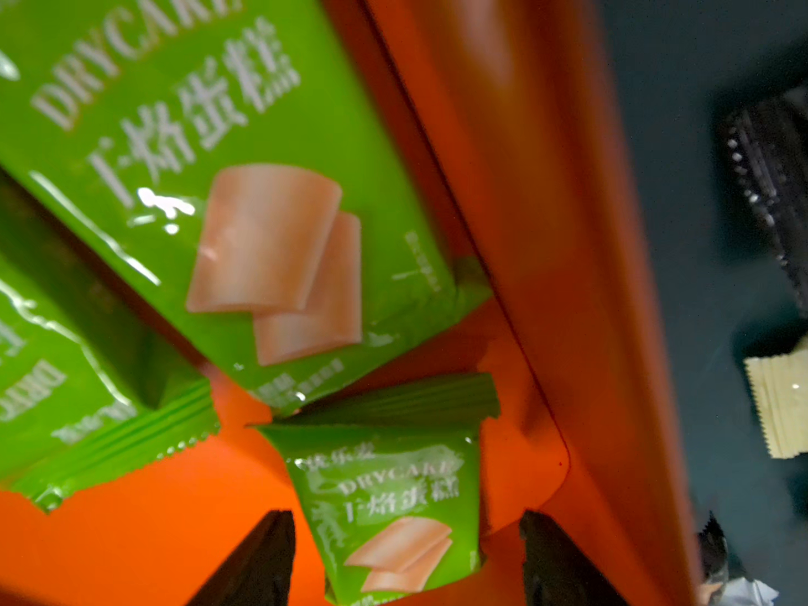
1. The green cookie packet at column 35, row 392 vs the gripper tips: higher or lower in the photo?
Higher.
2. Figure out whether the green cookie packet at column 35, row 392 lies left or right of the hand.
Left.
